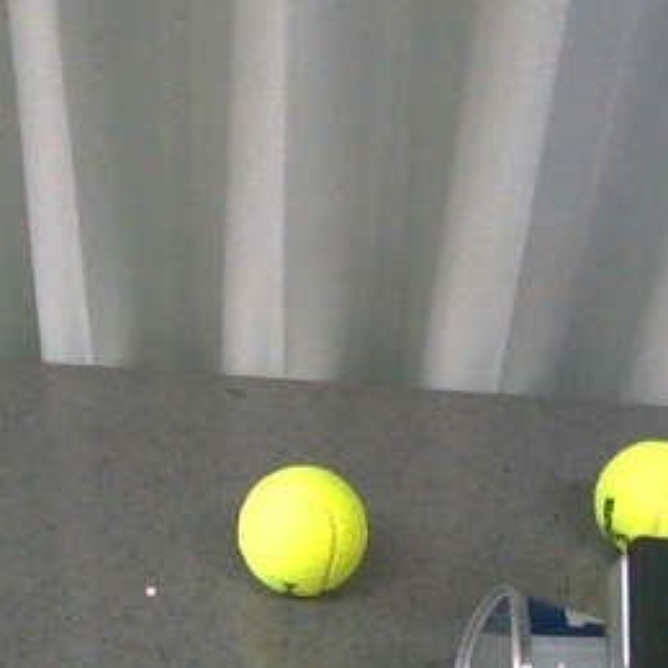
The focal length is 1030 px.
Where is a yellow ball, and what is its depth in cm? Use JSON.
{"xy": [304, 527], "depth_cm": 51.6}
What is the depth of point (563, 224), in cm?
68.6
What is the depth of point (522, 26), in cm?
61.4
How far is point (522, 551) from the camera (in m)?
0.588
